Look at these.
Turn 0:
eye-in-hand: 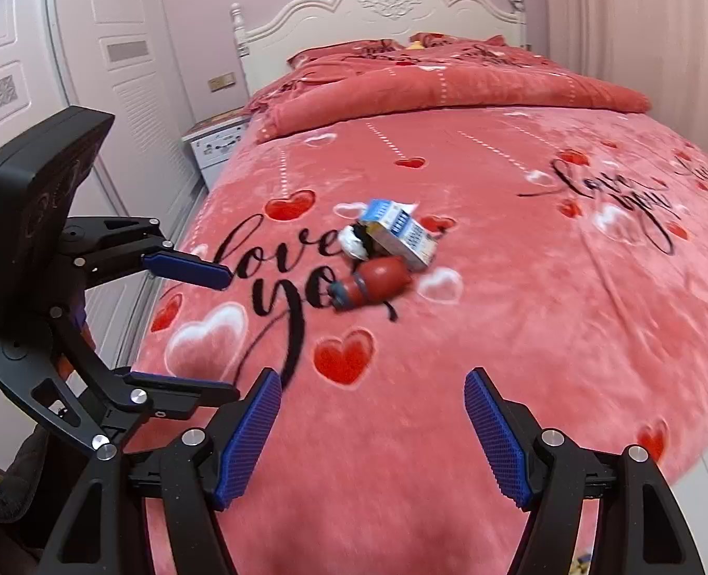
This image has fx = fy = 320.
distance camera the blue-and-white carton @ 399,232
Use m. Around 0.316 m.
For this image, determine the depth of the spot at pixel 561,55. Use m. 1.397 m.
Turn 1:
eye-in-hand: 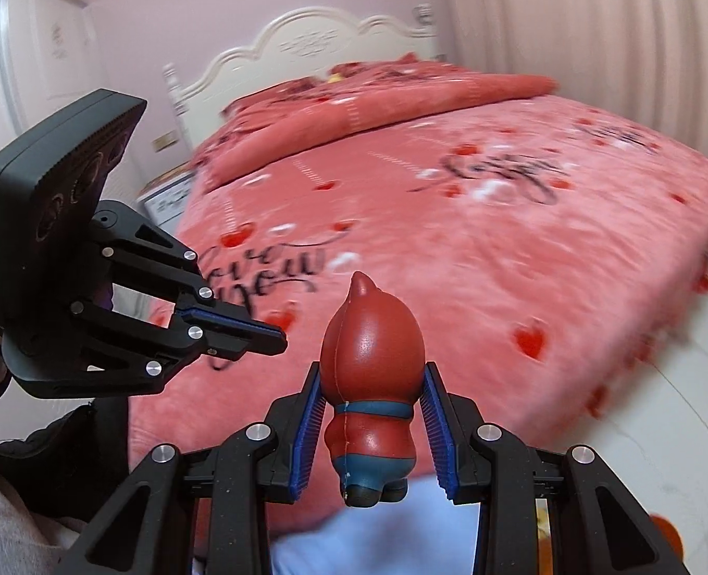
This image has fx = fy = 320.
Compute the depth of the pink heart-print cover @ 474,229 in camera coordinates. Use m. Looks like 0.461 m.
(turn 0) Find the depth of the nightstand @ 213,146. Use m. 1.519 m.
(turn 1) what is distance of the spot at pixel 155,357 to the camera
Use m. Somewhere near 0.121 m.
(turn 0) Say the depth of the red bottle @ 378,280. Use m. Around 0.310 m.
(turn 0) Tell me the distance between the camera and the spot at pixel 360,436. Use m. The spot at pixel 360,436 sits about 0.219 m away.
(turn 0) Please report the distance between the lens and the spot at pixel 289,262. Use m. Roughly 0.386 m.
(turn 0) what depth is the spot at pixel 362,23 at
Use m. Estimated at 1.433 m.
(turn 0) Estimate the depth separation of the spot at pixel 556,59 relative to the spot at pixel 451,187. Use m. Around 0.995 m, I think.
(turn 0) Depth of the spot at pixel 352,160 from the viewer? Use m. Looks like 0.588 m.
